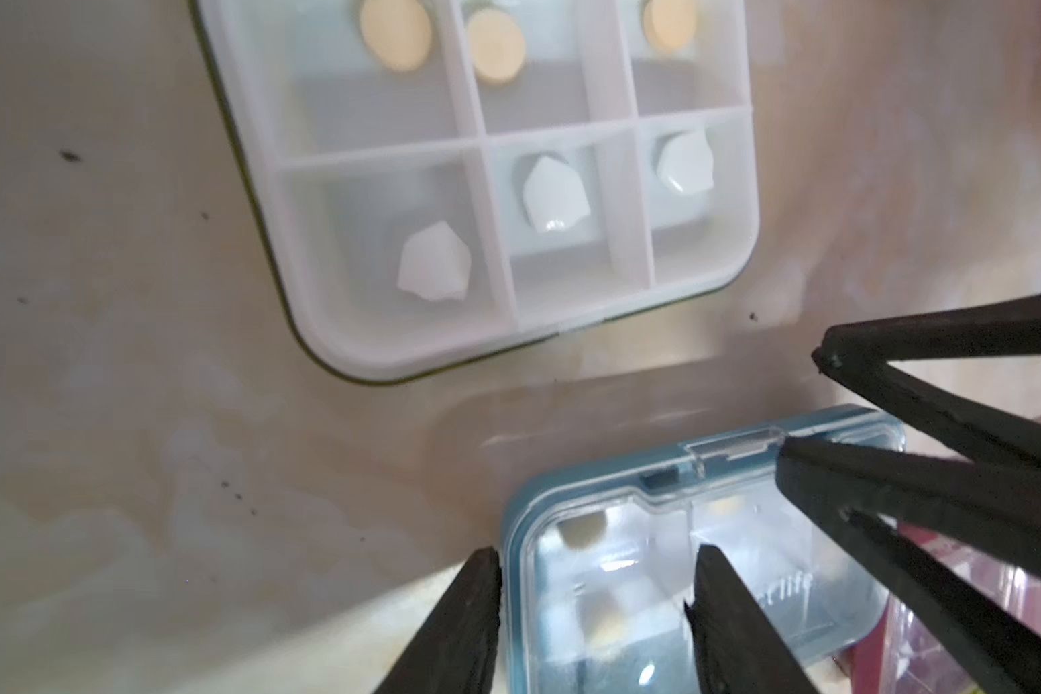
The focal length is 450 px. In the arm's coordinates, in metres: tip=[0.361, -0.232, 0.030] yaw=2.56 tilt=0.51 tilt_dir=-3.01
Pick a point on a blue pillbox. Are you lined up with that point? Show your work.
Blue pillbox: pixel (638, 599)
Going straight down, the gripper lands at: (571, 557)
Gap right in the picture ≈ 0.017 m
Gap up in the picture ≈ -0.014 m
Picture right, in the arm's axes = (cos(yaw), sin(yaw)) = (cos(2.56), sin(2.56)) = (-0.836, 0.549)
Picture up, in the arm's axes = (-sin(yaw), cos(yaw)) = (-0.549, -0.836)
Move = gap right × picture right + gap up × picture up = 0.017 × (-0.836, 0.549) + (-0.014) × (-0.549, -0.836) = (-0.007, 0.021) m
Target = tip + move = (0.361, -0.232) + (-0.007, 0.021) = (0.354, -0.211) m
Distance to move = √((-0.007)² + 0.021²) = 0.022 m
Lined up (within 0.02 m)? 0.022 ≥ 0.02, so no
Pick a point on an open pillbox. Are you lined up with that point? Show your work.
Open pillbox: pixel (485, 143)
Going straight down, the gripper lands at: (571, 557)
Gap right in the picture ≈ -0.019 m
Gap up in the picture ≈ 0.081 m
Picture right, in the arm's axes = (cos(yaw), sin(yaw)) = (cos(2.56), sin(2.56)) = (-0.836, 0.549)
Picture up, in the arm's axes = (-sin(yaw), cos(yaw)) = (-0.549, -0.836)
Move = gap right × picture right + gap up × picture up = -0.019 × (-0.836, 0.549) + 0.081 × (-0.549, -0.836) = (-0.029, -0.078) m
Target = tip + move = (0.361, -0.232) + (-0.029, -0.078) = (0.332, -0.310) m
Distance to move = √((-0.029)² + (-0.078)²) = 0.083 m
Lined up (within 0.02 m)? 0.083 ≥ 0.02, so no
